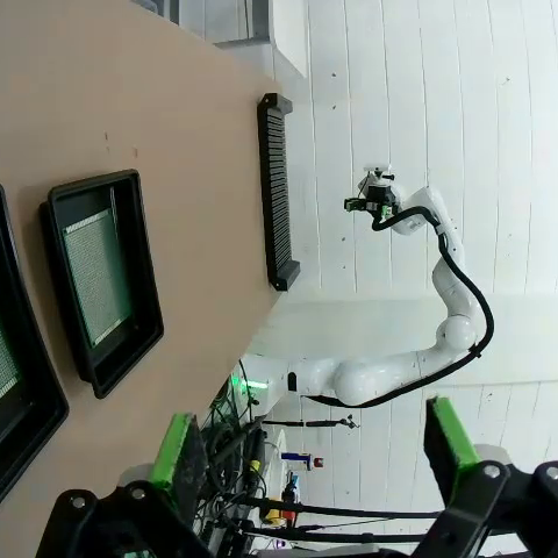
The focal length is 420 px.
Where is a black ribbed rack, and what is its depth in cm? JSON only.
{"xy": [273, 107], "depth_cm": 91.6}
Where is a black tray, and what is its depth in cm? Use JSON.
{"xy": [92, 220], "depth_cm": 36.5}
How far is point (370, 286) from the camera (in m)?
2.278
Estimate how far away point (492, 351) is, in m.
2.326
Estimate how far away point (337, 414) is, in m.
2.501
